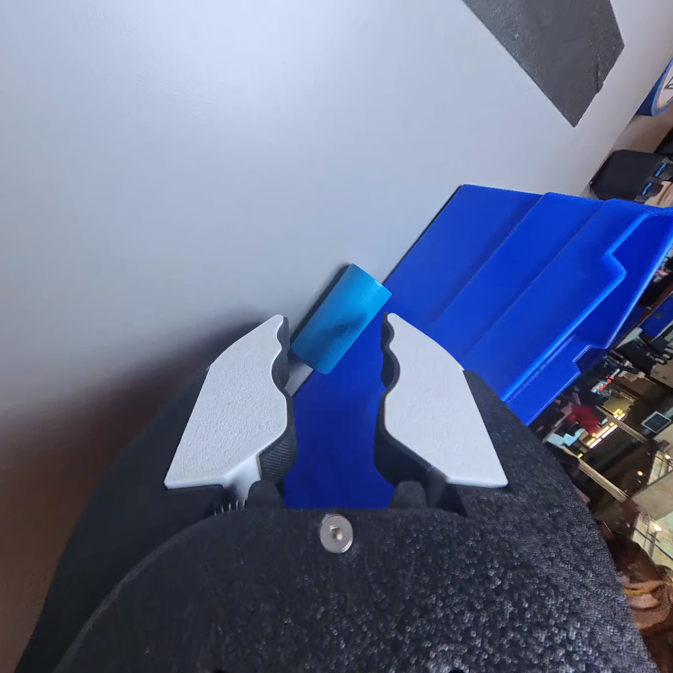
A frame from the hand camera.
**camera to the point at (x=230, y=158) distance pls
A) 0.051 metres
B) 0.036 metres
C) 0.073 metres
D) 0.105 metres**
D

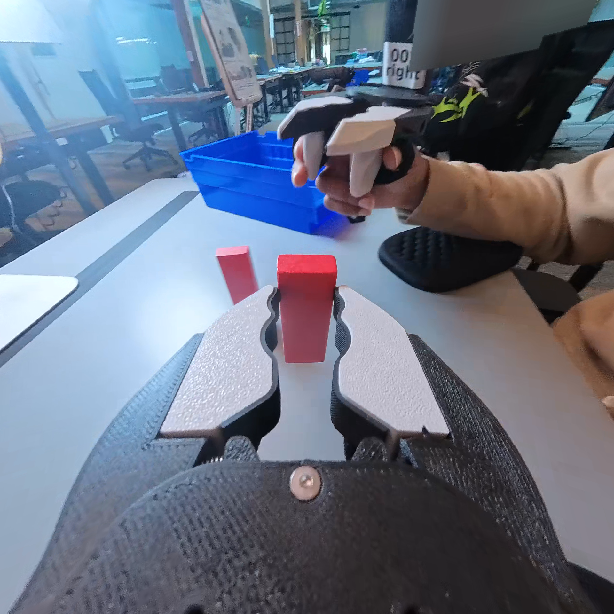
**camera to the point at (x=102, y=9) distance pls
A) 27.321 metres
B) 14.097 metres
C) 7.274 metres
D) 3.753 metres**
D

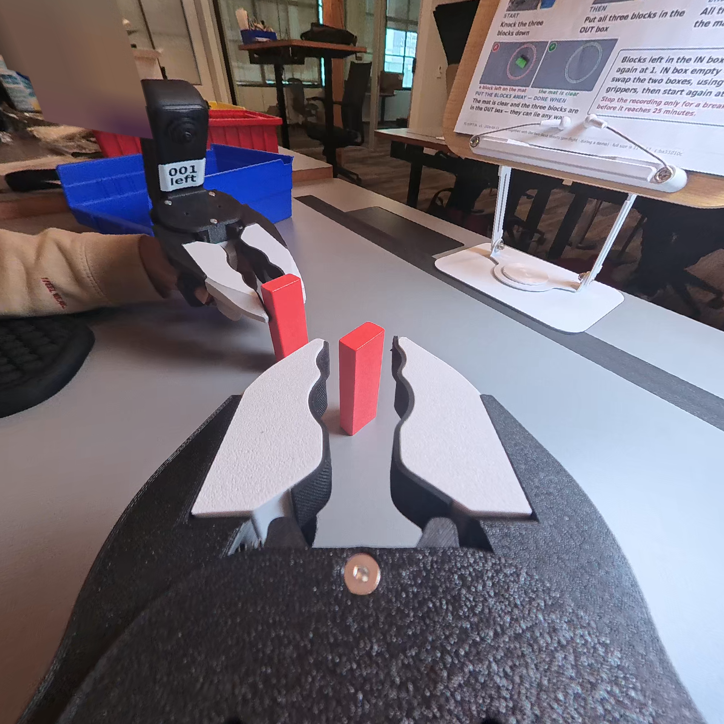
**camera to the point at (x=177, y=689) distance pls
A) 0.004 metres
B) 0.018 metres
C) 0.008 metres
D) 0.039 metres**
D

